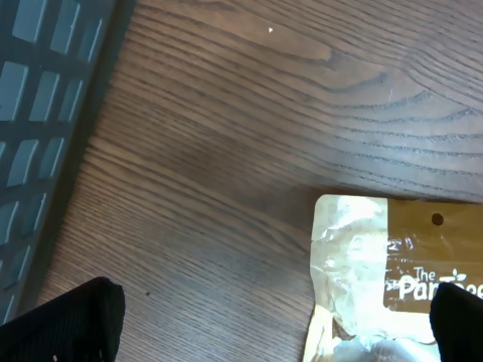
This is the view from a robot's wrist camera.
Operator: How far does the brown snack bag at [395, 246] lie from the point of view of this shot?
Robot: 19 centimeters.
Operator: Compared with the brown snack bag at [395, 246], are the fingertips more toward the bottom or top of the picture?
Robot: Bottom.
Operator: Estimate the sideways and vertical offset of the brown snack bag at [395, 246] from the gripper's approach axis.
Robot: Right 7 centimeters and down 5 centimeters.
